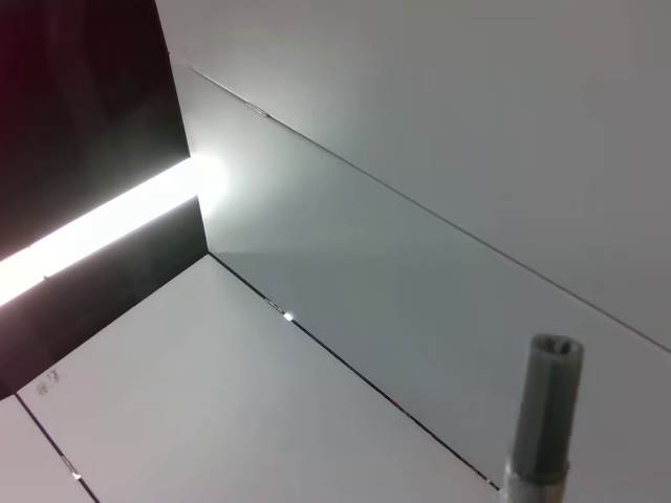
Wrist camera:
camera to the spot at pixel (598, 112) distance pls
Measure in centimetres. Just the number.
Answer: 49.6
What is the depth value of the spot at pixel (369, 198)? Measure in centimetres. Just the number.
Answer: 77.3
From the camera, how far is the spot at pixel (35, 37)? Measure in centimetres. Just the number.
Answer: 270.4
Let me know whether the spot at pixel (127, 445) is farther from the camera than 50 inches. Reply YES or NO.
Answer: NO.
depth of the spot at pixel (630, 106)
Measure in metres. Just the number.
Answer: 0.475
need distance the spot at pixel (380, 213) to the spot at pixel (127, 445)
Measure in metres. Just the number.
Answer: 0.561
